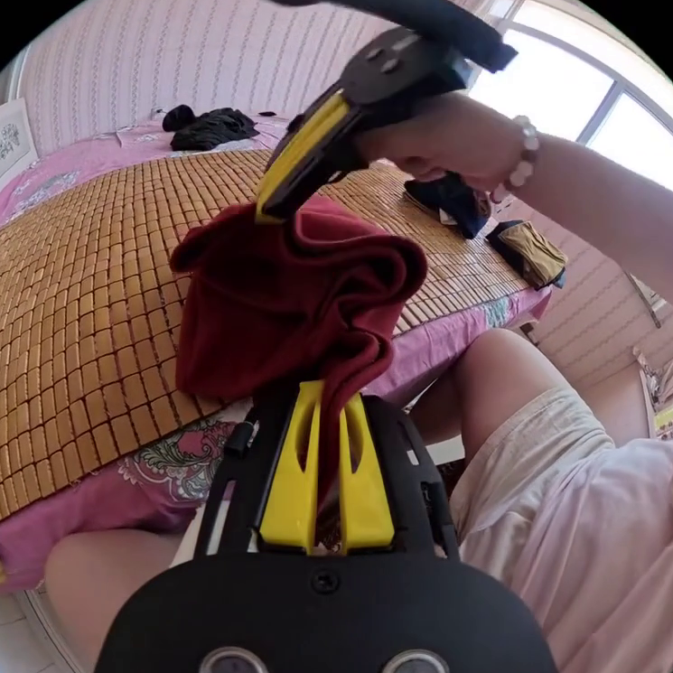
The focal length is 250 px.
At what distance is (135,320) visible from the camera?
249 mm

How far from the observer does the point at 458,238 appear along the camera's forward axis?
0.689 metres

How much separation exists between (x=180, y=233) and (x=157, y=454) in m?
0.342

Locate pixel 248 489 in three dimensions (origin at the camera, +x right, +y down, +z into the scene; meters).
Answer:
(-0.027, 0.044, 0.064)

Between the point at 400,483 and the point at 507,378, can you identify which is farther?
the point at 507,378

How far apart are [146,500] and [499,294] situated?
758 millimetres

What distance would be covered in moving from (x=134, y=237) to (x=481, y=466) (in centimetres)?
60.1

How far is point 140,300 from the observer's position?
10.49 inches

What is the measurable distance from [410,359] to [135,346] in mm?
356

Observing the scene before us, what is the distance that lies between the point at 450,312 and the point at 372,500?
431 millimetres

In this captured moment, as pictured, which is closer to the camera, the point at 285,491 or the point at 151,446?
the point at 285,491

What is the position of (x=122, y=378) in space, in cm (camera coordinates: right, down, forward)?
(-22.2, 3.4, 20.6)

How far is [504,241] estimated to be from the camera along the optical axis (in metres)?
0.734

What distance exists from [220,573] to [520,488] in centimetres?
26.7

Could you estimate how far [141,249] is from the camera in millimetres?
319

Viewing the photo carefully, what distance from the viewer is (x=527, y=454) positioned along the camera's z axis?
205mm

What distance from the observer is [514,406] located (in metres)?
0.275

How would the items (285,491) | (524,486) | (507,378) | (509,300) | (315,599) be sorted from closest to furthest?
(315,599) → (285,491) → (524,486) → (507,378) → (509,300)

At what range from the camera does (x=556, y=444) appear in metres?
0.195

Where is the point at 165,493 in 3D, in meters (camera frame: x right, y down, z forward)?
(-0.166, 0.142, 0.177)

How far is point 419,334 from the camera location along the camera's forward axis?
1.237 ft

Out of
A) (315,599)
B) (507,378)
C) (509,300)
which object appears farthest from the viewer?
(509,300)

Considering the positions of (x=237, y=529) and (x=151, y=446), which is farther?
(x=151, y=446)
